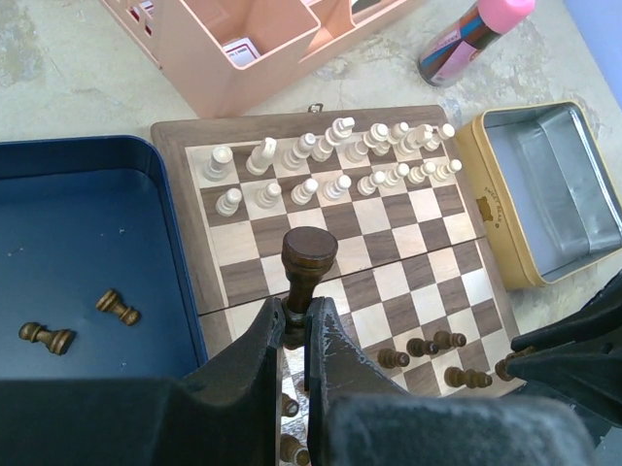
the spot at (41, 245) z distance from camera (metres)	0.278
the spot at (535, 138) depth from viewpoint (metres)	0.522
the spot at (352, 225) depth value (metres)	0.349
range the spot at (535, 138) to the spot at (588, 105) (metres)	0.152
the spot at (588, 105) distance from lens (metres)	0.592
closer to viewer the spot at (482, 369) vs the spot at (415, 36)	spot at (482, 369)
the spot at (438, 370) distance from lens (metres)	0.348
